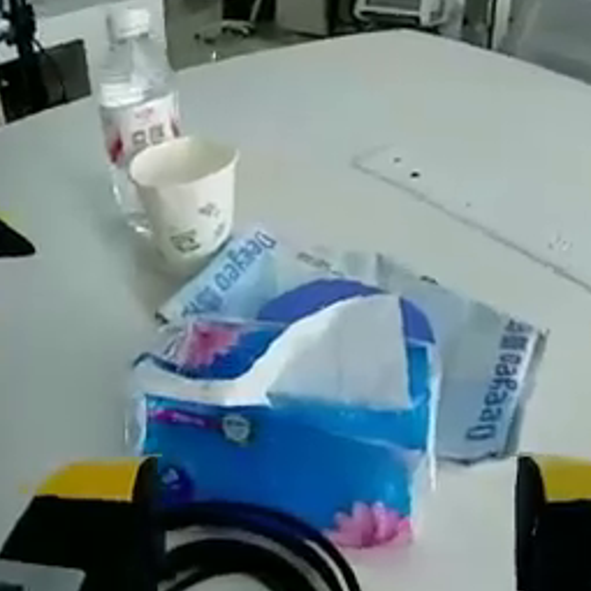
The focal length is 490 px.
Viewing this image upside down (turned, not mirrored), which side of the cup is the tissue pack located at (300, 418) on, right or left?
Left
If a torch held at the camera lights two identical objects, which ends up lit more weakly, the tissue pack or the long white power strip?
The long white power strip
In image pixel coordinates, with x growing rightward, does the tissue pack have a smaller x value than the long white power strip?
Yes
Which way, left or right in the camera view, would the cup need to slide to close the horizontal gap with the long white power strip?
Right
